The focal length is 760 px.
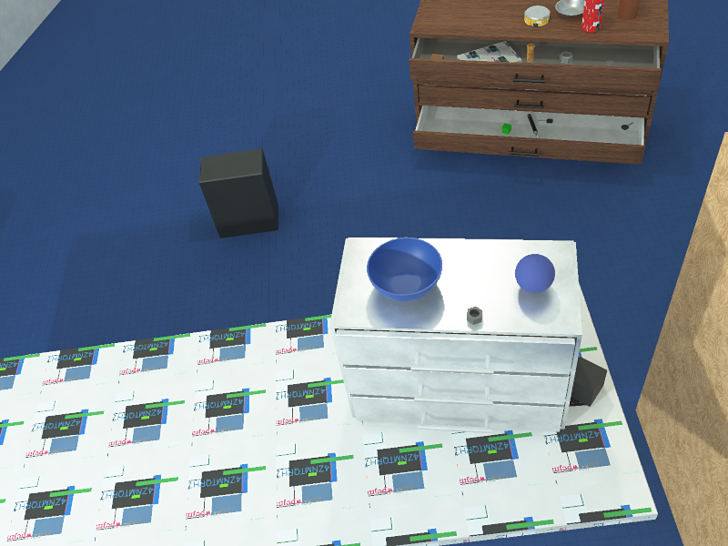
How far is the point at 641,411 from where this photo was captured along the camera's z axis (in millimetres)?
2154

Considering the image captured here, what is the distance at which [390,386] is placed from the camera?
141.1 cm

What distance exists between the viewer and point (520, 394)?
137.7 centimetres

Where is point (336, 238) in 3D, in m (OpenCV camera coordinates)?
(-0.101, -0.124, 2.770)

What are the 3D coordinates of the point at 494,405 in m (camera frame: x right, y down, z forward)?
(0.244, 0.247, 1.418)

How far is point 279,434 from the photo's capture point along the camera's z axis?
1.54 m

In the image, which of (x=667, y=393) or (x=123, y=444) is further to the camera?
(x=667, y=393)

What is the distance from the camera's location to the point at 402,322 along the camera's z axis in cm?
129.1

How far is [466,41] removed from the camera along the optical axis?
9.048 ft

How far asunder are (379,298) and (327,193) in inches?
64.73

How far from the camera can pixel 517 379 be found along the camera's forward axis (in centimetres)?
134.1

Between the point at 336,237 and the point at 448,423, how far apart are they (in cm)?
137.4

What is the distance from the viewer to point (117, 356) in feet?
5.62

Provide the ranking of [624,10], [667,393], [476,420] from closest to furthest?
1. [476,420]
2. [667,393]
3. [624,10]

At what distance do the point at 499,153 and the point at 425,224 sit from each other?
37.7 cm

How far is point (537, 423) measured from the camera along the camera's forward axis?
145.1 cm

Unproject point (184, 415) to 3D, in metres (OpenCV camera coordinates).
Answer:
(-0.377, 0.299, 1.595)

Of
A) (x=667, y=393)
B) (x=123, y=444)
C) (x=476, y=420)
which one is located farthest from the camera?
(x=667, y=393)

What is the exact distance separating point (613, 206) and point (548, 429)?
146.9 cm

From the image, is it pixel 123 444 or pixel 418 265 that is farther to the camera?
pixel 123 444

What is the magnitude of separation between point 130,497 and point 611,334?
1540 millimetres

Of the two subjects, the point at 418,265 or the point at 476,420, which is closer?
the point at 418,265

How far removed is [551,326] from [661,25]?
1.71 m
